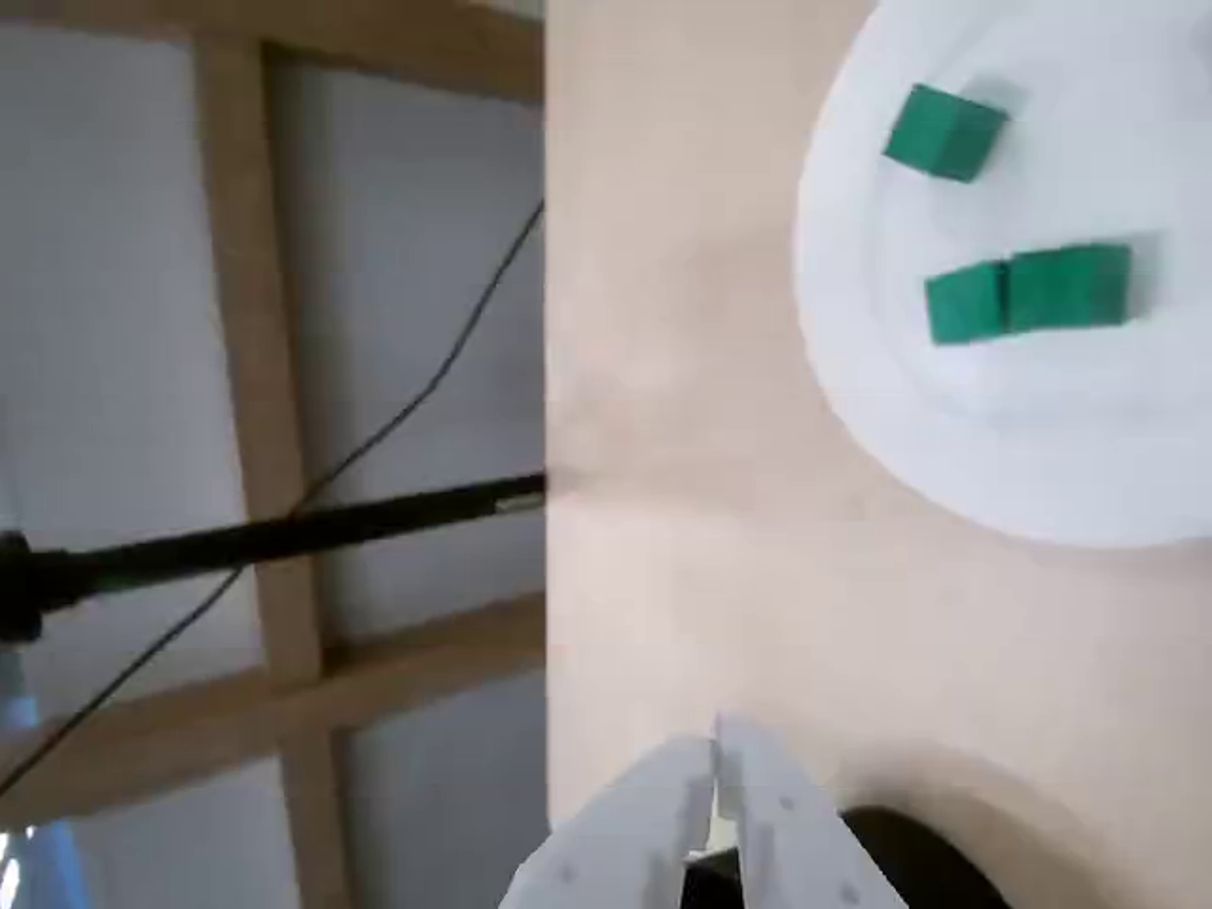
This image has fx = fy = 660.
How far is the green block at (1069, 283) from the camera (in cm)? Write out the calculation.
Real size ≈ 1.9 cm
Edge pixels: (1067, 248), (1072, 325)
Apparent size = √((1072 − 1067)² + (325 − 248)²) = 77 px
Distance = focal length × real size / apparent size = 660 × 1.9 / 77 = 16.3 cm
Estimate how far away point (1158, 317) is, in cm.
16.2
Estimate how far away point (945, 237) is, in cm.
19.8
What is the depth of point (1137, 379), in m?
0.167
